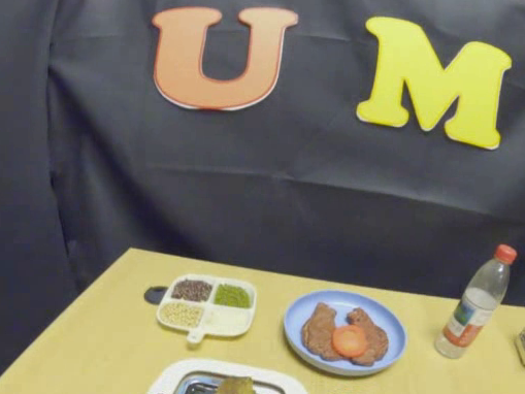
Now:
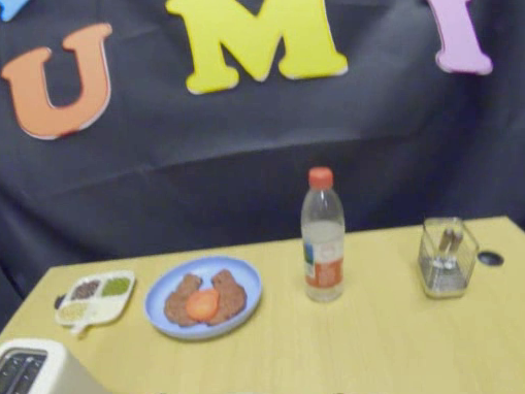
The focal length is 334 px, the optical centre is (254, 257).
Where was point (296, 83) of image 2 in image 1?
[452, 143]
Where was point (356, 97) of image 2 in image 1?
[494, 174]
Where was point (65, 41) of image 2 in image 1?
[242, 13]
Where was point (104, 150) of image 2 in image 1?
[243, 141]
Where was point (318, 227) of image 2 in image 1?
[479, 294]
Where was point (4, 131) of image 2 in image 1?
[133, 81]
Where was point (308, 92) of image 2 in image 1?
[457, 155]
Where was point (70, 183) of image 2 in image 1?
[191, 164]
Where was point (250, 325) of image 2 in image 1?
[393, 370]
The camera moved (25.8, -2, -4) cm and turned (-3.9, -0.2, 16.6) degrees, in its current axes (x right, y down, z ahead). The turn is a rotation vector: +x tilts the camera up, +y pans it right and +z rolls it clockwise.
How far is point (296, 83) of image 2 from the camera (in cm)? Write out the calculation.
Same point in image 1: (452, 143)
Lens distortion: too large to triangulate
Depth ~ 63.4 cm
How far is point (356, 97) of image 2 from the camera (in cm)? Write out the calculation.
Same point in image 1: (494, 174)
Lens distortion: too large to triangulate
Depth ~ 63.9 cm
